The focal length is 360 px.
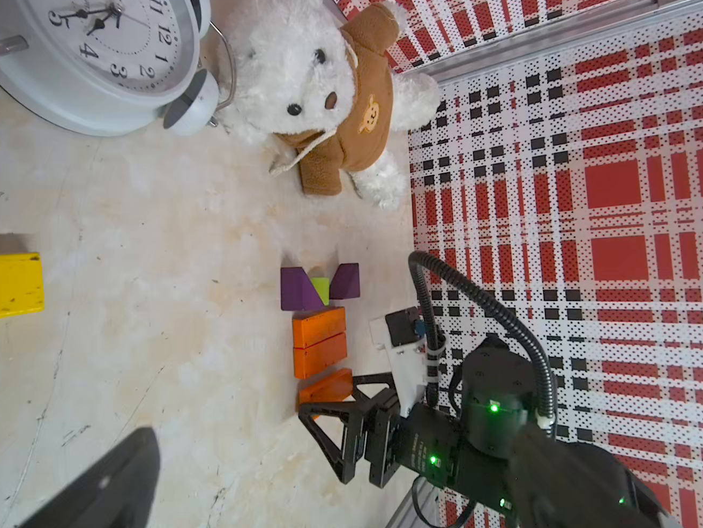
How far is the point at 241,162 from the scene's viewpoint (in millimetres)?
329

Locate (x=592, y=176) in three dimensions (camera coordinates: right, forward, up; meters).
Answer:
(0.403, 0.627, 0.140)

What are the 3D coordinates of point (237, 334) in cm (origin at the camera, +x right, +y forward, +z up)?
(-10.2, 32.0, -5.7)

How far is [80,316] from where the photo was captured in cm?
21.1

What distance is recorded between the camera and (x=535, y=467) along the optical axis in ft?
0.289

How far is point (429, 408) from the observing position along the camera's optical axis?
375 mm

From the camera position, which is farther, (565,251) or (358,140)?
(565,251)

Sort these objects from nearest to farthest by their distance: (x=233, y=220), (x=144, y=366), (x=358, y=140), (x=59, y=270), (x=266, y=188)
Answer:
(x=59, y=270), (x=144, y=366), (x=233, y=220), (x=266, y=188), (x=358, y=140)

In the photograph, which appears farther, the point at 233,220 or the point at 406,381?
the point at 406,381

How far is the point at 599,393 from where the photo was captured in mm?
634

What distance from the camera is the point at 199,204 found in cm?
28.6

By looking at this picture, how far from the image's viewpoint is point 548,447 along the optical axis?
0.088 metres

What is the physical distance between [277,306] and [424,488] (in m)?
0.519

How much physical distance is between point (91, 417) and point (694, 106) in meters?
0.820

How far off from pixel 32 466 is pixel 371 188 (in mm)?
408

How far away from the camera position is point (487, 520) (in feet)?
2.366

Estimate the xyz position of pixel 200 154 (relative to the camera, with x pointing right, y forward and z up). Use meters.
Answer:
(-0.125, 0.288, 0.085)

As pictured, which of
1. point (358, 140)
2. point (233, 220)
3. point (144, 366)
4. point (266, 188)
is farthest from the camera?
point (358, 140)

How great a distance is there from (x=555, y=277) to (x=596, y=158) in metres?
0.198

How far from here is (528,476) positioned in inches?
3.60

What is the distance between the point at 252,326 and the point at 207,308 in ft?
0.182

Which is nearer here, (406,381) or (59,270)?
(59,270)

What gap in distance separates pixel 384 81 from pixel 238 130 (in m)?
0.175
